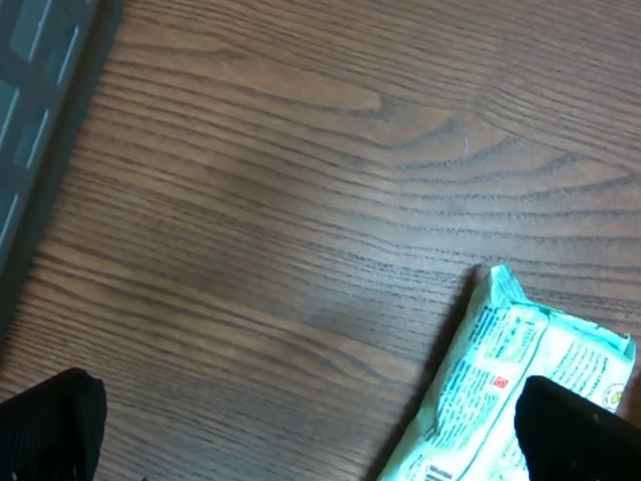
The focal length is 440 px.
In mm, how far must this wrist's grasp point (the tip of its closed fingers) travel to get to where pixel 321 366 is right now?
120

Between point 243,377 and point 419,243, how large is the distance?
109 millimetres

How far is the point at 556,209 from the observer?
0.219 metres

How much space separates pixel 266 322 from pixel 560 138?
174 mm

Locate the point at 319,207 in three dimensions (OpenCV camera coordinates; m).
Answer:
(-0.001, -0.016, 0.217)

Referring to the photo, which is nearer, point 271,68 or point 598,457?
point 598,457

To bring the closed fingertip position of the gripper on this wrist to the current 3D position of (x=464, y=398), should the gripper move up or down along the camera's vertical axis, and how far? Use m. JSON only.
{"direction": "down", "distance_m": 0.035}

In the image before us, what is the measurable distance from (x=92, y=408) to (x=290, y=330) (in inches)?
4.87

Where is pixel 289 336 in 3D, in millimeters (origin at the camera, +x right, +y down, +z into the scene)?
(-16, 47, 213)

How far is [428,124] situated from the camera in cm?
22.1

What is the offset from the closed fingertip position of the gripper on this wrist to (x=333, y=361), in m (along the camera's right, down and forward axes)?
(0.010, 0.025, 0.117)

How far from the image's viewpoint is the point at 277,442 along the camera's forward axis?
0.687 ft

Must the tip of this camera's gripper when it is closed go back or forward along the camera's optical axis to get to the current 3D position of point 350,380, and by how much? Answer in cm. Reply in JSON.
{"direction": "forward", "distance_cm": 11.7}

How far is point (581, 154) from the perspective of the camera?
0.221 meters

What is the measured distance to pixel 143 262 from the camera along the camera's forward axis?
0.214m

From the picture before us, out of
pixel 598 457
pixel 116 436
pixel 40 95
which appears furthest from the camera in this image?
pixel 116 436

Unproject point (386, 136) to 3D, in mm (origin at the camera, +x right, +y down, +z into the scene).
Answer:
(33, -52, 220)

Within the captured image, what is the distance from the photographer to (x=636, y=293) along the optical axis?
217 mm

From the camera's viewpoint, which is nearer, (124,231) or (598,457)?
(598,457)

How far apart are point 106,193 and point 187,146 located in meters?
0.048

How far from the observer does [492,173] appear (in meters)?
0.220

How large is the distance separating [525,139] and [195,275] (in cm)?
17.9

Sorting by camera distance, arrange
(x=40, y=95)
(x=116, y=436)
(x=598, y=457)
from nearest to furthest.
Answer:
1. (x=598, y=457)
2. (x=40, y=95)
3. (x=116, y=436)

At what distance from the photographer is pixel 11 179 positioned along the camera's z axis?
6.41 inches

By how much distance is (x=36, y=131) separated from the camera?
17.0 centimetres

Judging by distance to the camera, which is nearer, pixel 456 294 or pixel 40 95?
pixel 40 95

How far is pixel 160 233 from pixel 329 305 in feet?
0.300
